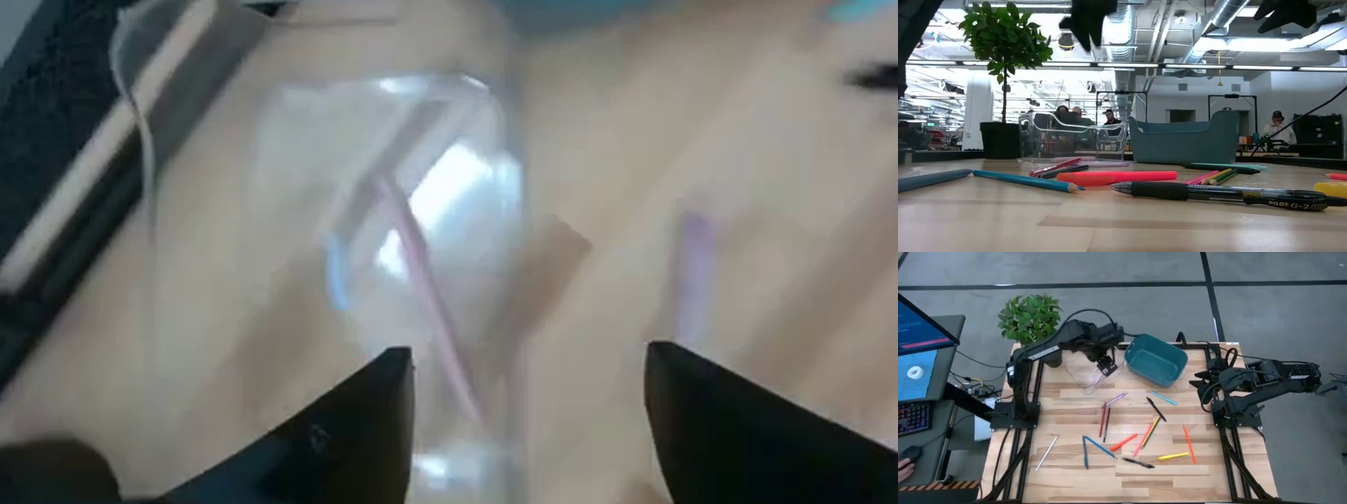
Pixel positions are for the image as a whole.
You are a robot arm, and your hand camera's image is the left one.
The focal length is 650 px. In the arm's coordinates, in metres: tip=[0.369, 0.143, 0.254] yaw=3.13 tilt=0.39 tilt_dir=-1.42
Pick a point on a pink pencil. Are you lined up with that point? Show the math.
Pink pencil: at (429, 302)
Where the gripper would land: (516, 309)
Gap right in the picture: about -0.049 m
Gap up in the picture: about 0.004 m
Picture right, in the arm's axes = (cos(yaw), sin(yaw)) = (cos(3.13), sin(3.13)) = (-1.000, 0.012)
Picture up, in the arm's axes = (-sin(yaw), cos(yaw)) = (-0.012, -1.000)
Move = gap right * picture right + gap up * picture up = -0.049 * (-1.000, 0.012) + 0.004 * (-0.012, -1.000) = (0.049, -0.005) m
Target = tip + move = (0.369, 0.143) + (0.049, -0.005) = (0.418, 0.138) m
Distance to move = sqrt(0.049^2 + (-0.005)^2) = 0.049 m
Lined up (within 0.02 m)? 0.049 >= 0.02, so no
